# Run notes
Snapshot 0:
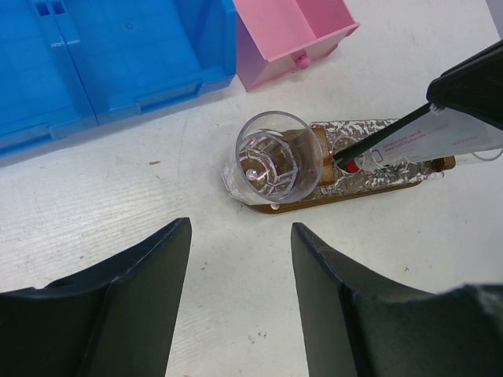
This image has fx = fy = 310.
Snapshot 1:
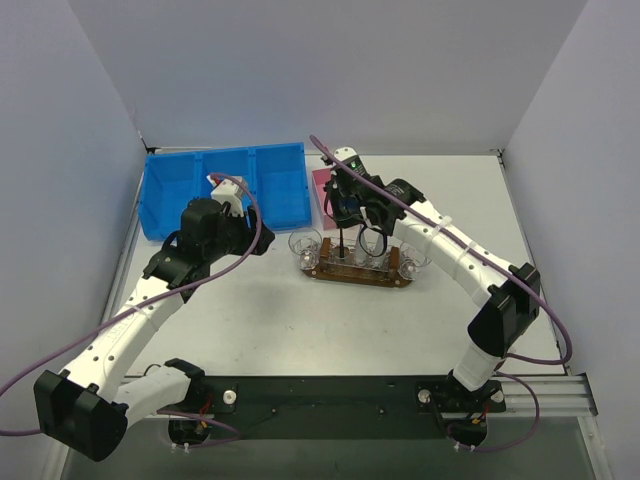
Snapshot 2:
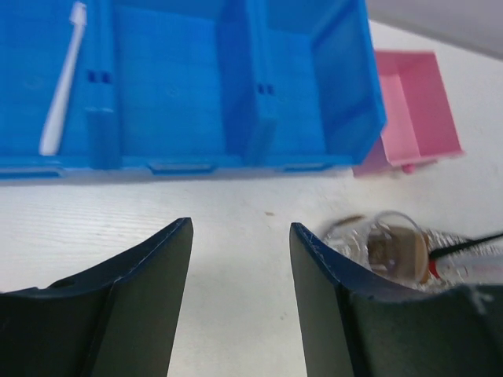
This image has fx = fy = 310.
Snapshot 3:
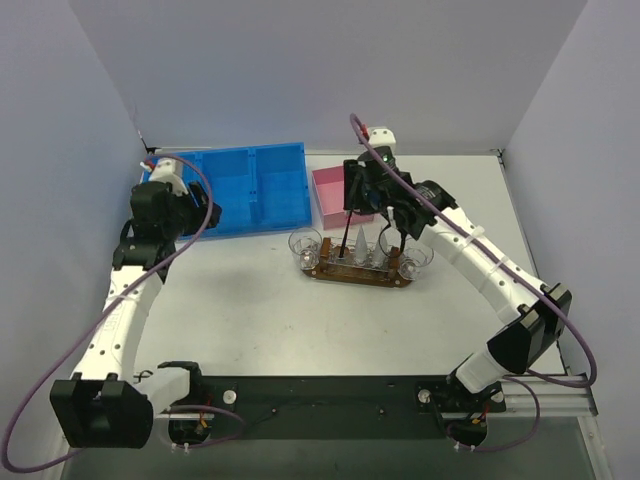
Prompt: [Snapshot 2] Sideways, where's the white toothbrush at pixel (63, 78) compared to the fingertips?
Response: Left 8.0 inches

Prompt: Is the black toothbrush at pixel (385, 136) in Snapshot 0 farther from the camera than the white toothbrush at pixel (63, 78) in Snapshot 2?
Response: No

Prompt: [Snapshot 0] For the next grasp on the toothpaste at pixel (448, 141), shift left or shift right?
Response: Right

